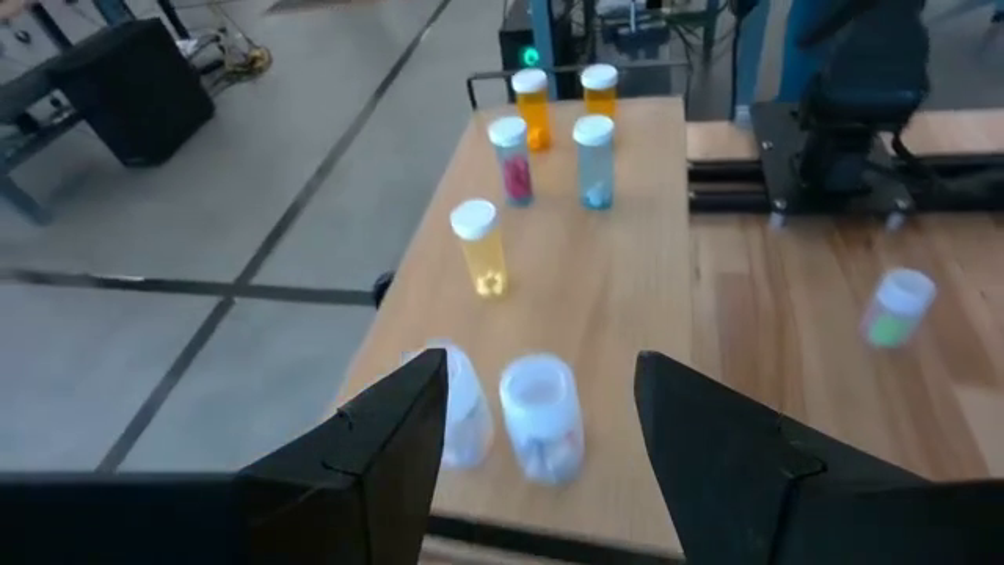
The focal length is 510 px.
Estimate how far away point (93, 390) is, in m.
1.669
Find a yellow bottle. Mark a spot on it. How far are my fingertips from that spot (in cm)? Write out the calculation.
Where the fingertips would meet: at (552, 375), depth ≈ 11.0 cm
Yellow bottle: at (476, 214), depth ≈ 28.6 cm
Ahead = object depth − fingertip depth = 28.6 − 11.0 = 17.6 cm
Right of the fingertips ≈ -2.6 cm
Down from the fingertips ≈ -6.0 cm
Straight-line distance = √(ahead² + right² + down²) = √(17.6² + (-2.6)² + (-6.0)²) = 18.8 cm
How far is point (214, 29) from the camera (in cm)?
349.0
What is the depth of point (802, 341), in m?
0.423
